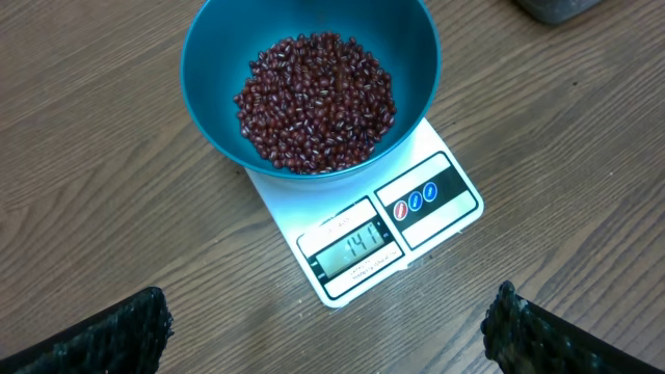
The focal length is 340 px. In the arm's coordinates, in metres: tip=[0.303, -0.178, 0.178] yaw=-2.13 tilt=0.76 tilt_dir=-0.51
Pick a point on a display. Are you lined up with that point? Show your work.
Display: at (352, 249)
Where the gripper would land if lowered straight down: (341, 297)
Offset right in the image ≈ 0.009 m
Offset up in the image ≈ 0.036 m
Image right, in the arm's axes = (cos(yaw), sin(yaw)) = (cos(-2.13), sin(-2.13)) = (-0.531, -0.848)
Image up, in the arm's axes = (-sin(yaw), cos(yaw)) = (0.848, -0.531)
Move = offset right * image right + offset up * image up = 0.009 * (-0.531, -0.848) + 0.036 * (0.848, -0.531) = (0.026, -0.027) m
New position = tip + move = (0.303, -0.178) + (0.026, -0.027) = (0.329, -0.205) m
Length of the move = sqrt(0.026^2 + (-0.027)^2) = 0.037 m
Lined up (within 0.02 m)? 0.037 >= 0.02, so no
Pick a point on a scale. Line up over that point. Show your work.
Scale: at (436, 197)
Where the gripper would land if lowered straight down: (341, 297)
Offset right in the image ≈ 0.077 m
Offset up in the image ≈ 0.077 m
Image right, in the arm's axes = (cos(yaw), sin(yaw)) = (cos(-2.13), sin(-2.13)) = (-0.531, -0.848)
Image up, in the arm's axes = (-sin(yaw), cos(yaw)) = (0.848, -0.531)
Move = offset right * image right + offset up * image up = 0.077 * (-0.531, -0.848) + 0.077 * (0.848, -0.531) = (0.024, -0.106) m
New position = tip + move = (0.303, -0.178) + (0.024, -0.106) = (0.327, -0.284) m
Length of the move = sqrt(0.024^2 + (-0.106)^2) = 0.109 m
Lined up to begin with (within 0.02 m)? 0.109 >= 0.02, so no
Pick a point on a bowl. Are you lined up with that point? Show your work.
Bowl: at (213, 62)
Where the gripper would land if lowered straight down: (341, 297)
Offset right in the image ≈ -0.092 m
Offset up in the image ≈ 0.163 m
Image right, in the arm's axes = (cos(yaw), sin(yaw)) = (cos(-2.13), sin(-2.13)) = (-0.531, -0.848)
Image up, in the arm's axes = (-sin(yaw), cos(yaw)) = (0.848, -0.531)
Move = offset right * image right + offset up * image up = -0.092 * (-0.531, -0.848) + 0.163 * (0.848, -0.531) = (0.187, -0.009) m
New position = tip + move = (0.303, -0.178) + (0.187, -0.009) = (0.490, -0.187) m
Length of the move = sqrt(0.187^2 + (-0.009)^2) = 0.187 m
Lined up (within 0.02 m)? 0.187 >= 0.02, so no
